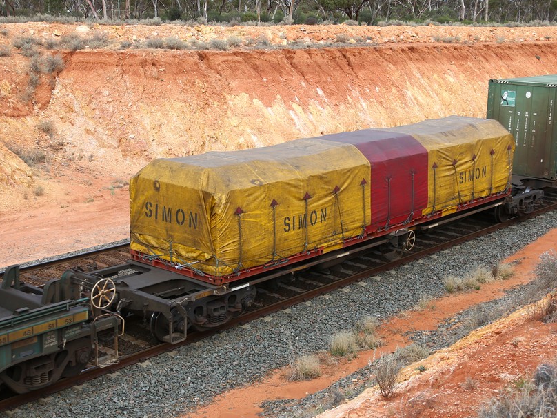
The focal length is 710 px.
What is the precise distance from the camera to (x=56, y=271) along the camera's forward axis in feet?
46.4

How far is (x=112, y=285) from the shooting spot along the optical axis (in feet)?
37.4

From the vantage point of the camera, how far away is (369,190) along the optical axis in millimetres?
14682

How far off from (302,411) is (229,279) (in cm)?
322

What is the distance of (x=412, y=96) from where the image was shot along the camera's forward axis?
1438 inches

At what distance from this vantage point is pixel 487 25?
5684cm

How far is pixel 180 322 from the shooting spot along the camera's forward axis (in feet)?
38.5

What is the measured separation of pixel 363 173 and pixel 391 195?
1177 millimetres

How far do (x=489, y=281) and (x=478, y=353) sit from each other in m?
6.54

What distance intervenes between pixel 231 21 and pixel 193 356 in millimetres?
38089

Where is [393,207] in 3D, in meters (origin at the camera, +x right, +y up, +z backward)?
(2.49, 0.04, -15.36)

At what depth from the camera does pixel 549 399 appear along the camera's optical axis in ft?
20.3

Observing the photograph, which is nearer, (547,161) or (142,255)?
(142,255)

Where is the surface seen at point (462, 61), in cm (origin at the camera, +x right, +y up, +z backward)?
(1074, 862, -4133)

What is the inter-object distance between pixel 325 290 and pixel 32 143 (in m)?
14.6

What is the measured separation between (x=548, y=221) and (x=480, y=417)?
1523 centimetres

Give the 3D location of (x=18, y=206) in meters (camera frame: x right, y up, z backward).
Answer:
(-7.56, 0.07, -20.60)

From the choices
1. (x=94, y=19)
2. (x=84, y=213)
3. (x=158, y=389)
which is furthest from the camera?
(x=94, y=19)

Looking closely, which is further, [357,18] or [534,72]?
[357,18]

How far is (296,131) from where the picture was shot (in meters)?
30.0

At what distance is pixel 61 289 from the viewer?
1016cm

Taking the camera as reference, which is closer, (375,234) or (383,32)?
(375,234)

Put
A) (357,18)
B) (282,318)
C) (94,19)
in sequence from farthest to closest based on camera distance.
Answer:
(357,18)
(94,19)
(282,318)
